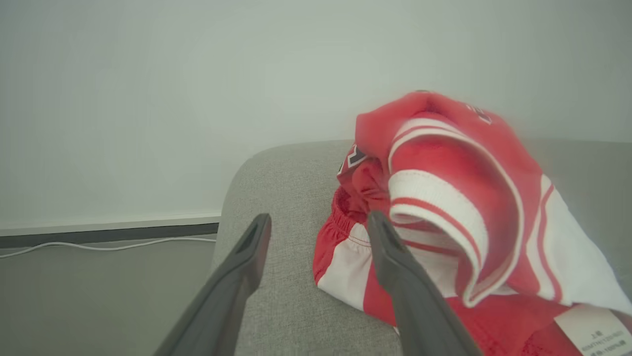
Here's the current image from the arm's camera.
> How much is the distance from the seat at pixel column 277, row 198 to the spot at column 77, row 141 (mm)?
About 489 mm
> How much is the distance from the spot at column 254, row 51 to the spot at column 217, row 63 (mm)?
About 70 mm
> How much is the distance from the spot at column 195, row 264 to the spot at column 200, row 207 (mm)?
About 143 mm
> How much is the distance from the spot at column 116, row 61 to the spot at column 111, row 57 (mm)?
About 8 mm
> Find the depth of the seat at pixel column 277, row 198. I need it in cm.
About 26.8 cm
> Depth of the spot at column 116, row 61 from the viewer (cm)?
About 39.7 cm
